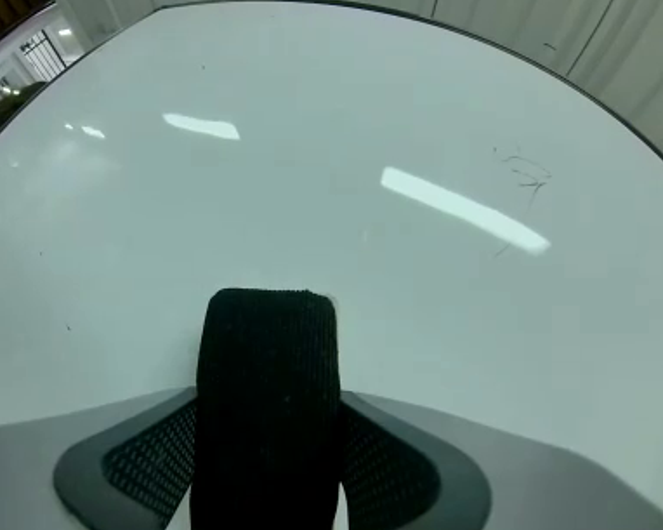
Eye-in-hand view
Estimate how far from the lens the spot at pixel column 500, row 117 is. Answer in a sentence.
From the viewpoint of this photo, the spot at pixel column 500, row 117 is 18.5 centimeters away.
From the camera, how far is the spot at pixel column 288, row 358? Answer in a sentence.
The depth of the spot at pixel column 288, row 358 is 8.8 centimeters.
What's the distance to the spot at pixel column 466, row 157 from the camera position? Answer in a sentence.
Looking through the camera, the spot at pixel column 466, row 157 is about 16.4 centimeters away.
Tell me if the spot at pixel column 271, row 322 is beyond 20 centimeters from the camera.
nope
